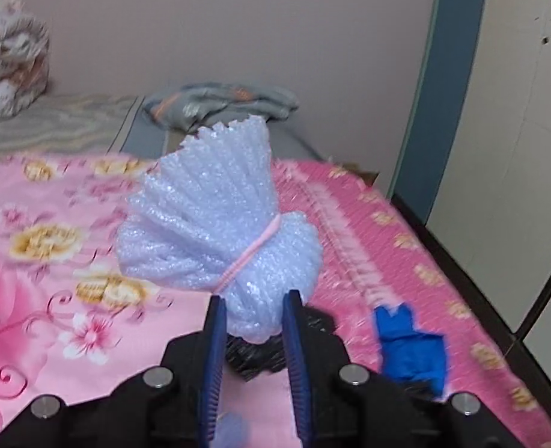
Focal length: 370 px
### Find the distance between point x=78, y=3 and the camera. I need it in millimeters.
Somewhere near 1288 millimeters.

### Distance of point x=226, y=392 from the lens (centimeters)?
Estimated at 30.8 centimeters.

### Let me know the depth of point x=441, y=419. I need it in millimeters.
Around 66 millimeters.

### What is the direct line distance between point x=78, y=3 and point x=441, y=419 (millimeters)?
I'd say 1853 millimeters.

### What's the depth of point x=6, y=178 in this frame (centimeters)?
Depth: 56.5 centimeters.

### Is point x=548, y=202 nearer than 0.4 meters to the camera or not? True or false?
false

